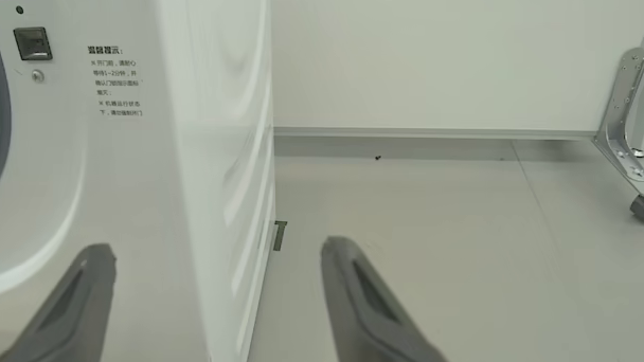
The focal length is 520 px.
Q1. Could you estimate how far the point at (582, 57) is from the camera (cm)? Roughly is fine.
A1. Maybe 98 centimetres.

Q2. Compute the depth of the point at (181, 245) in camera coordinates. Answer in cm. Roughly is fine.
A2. 38 centimetres, roughly.

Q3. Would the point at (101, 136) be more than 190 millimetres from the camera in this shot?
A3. Yep

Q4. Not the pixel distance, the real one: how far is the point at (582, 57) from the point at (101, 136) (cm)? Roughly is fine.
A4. Around 89 centimetres.

